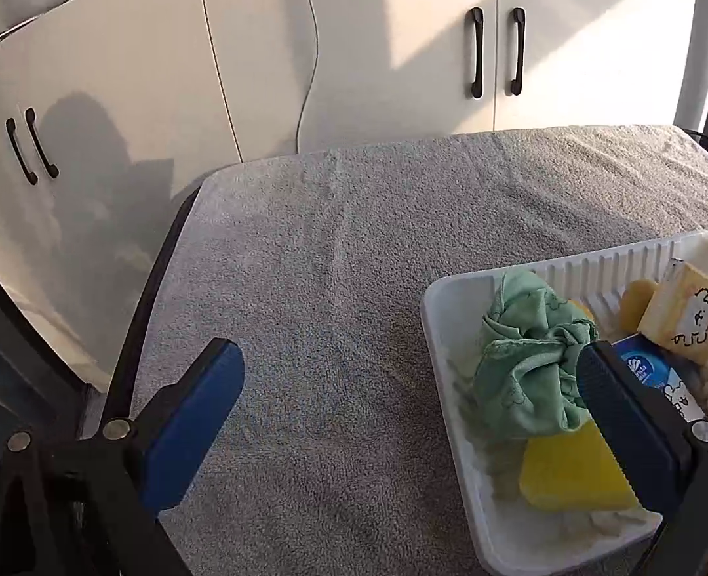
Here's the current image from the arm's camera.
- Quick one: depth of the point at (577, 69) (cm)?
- approx. 47 cm
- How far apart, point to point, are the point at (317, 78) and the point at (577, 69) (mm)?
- approx. 390 mm
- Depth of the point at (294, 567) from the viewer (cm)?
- approx. 18 cm
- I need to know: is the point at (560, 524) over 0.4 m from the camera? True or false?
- false
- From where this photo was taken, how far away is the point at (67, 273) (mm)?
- approx. 715 mm
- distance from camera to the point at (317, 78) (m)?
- approx. 0.49 m
